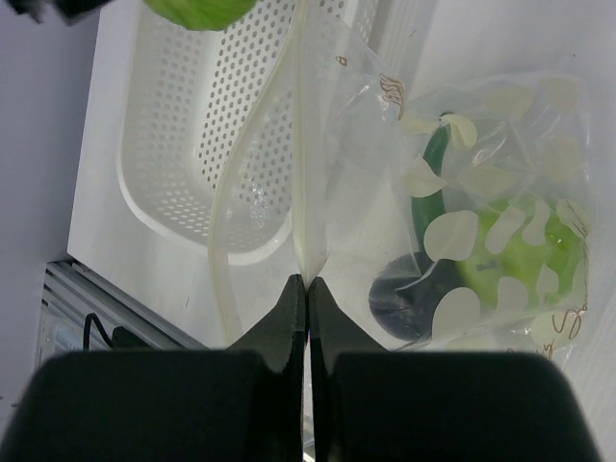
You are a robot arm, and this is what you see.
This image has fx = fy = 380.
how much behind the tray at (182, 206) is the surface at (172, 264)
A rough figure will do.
76 mm.
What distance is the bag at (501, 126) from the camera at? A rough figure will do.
289 mm.
